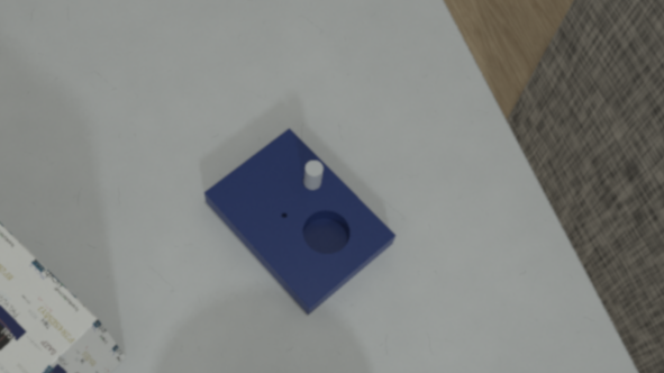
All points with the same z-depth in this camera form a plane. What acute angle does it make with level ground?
26 degrees.
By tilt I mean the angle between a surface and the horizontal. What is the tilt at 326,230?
0 degrees.
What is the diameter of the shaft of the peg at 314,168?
1.3cm.
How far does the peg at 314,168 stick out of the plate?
2.2cm.
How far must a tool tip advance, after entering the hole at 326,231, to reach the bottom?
1.5cm.
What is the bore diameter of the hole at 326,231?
3.4cm.
